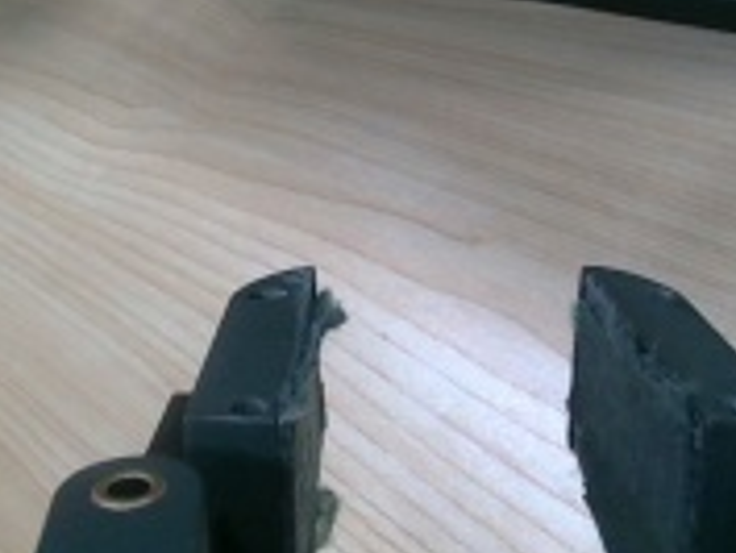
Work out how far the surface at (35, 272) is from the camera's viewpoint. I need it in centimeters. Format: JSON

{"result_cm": 30.9}

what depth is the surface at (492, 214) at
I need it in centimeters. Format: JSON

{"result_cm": 23.8}

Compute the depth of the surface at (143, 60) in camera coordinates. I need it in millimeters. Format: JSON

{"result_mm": 352}

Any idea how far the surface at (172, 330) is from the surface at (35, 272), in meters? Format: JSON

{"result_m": 0.073}

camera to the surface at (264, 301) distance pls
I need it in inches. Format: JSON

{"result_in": 3.7}

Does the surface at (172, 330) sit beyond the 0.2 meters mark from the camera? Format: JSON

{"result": true}

